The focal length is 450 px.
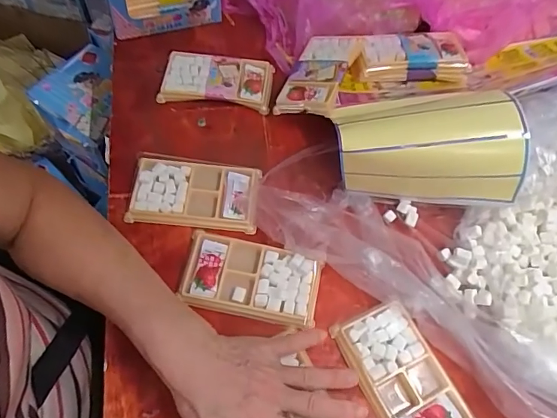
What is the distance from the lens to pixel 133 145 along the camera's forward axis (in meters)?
0.526

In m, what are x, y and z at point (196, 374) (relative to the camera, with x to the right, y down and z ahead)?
(-0.065, 0.130, 0.354)

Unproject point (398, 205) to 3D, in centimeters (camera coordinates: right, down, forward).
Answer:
(13.4, -0.4, 50.3)

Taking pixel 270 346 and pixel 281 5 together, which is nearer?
pixel 270 346

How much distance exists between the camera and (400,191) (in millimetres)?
484

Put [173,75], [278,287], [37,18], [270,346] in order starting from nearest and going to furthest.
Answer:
[270,346], [278,287], [173,75], [37,18]

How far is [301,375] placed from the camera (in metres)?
0.388

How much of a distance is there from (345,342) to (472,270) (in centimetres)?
15.4

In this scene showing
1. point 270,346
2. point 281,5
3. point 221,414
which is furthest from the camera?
point 281,5

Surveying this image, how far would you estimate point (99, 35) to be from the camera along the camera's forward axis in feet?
2.687

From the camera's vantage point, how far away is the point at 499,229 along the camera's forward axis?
1.596ft

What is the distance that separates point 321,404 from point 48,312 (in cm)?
28.8

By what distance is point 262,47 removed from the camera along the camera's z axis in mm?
620

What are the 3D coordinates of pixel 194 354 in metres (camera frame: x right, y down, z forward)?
(-0.067, 0.116, 0.361)

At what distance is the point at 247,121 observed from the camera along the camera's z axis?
0.562 meters

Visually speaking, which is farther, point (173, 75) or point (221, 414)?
point (173, 75)

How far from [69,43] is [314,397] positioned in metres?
1.175

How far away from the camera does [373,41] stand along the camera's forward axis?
58.8 centimetres

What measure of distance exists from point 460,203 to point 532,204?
0.076 meters

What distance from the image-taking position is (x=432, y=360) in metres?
0.430

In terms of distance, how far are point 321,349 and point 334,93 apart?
0.287 metres

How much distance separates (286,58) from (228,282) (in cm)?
32.5

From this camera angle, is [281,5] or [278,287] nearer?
[278,287]
